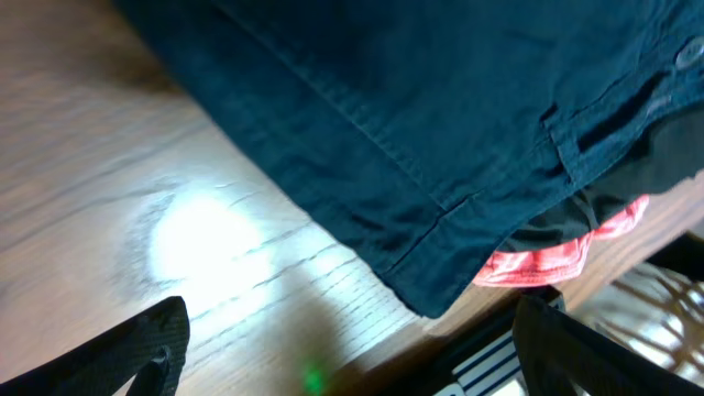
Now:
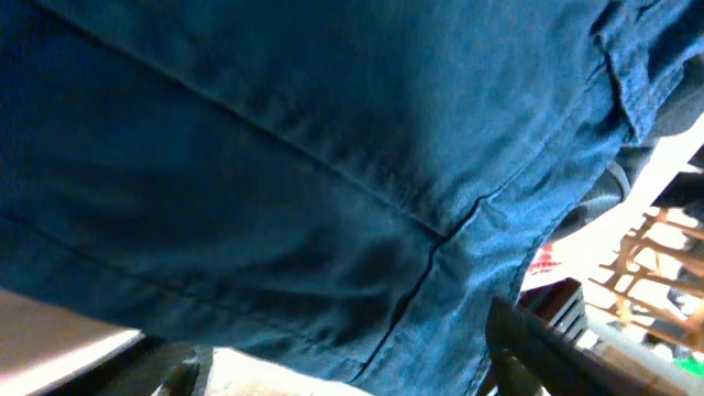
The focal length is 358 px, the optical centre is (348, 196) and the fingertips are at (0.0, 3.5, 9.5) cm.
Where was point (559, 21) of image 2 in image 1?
[519, 114]
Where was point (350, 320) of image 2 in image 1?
[391, 239]
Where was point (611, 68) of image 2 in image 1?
[552, 140]
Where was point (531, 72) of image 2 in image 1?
[500, 136]
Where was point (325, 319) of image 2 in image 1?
[379, 234]
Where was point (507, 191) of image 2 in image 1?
[484, 194]
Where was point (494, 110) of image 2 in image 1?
[477, 151]
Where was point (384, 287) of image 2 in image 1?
[410, 228]
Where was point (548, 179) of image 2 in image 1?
[511, 195]
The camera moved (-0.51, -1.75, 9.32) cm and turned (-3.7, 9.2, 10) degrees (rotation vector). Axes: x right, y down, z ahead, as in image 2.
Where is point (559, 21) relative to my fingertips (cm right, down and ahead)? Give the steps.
Same point in image 1: (519, 114)
Lens distortion: small
Without the rotation = (519, 114) rotated by (3.7, -9.2, -10) degrees = (438, 72)
Shift in x = 438 − 559 = -121 px
Pixels from centre = 438 − 348 = 90 px
Depth = (focal length × move right − pixels from centre × move ahead) ÷ shift = (358 × (-0.51) − 90 × 9.32) ÷ (-121) = (-182.58 − 838.8) ÷ (-121) = -1021.38 ÷ (-121) = 8.4 cm
Right of the camera = (x − centre x) × depth ÷ focal length = (559 − 348) × 8.4 ÷ 358 = 5.0 cm
Down from the camera = (y − centre y) × depth ÷ focal length = (21 − 196) × 8.4 ÷ 358 = -4.1 cm
Offset = (right, down, depth) − fingertips = (5.0, -4.1, 8.4) − (0.0, 3.5, 9.5) = (5.0, -7.6, -1.1) cm
Is that point where the fingertips would close? no
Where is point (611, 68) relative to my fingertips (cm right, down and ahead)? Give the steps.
Same point in image 1: (552, 140)
Lens distortion: small
Without the rotation = (552, 140) rotated by (3.7, -9.2, -10) degrees = (471, 93)
Shift in x = 471 − 611 = -140 px
Pixels from centre = 471 − 348 = 123 px
Depth = (focal length × move right − pixels from centre × move ahead) ÷ shift = (358 × (-0.51) − 123 × 9.32) ÷ (-140) = (-182.58 − 1146.36) ÷ (-140) = -1328.94 ÷ (-140) = 9.5 cm
Right of the camera = (x − centre x) × depth ÷ focal length = (611 − 348) × 9.5 ÷ 358 = 7.0 cm
Down from the camera = (y − centre y) × depth ÷ focal length = (68 − 196) × 9.5 ÷ 358 = -3.4 cm
Offset = (right, down, depth) − fingertips = (7.0, -3.4, 9.5) − (0.0, 3.5, 9.5) = (7.0, -6.9, 0.0) cm
Is that point where the fingertips would close? no
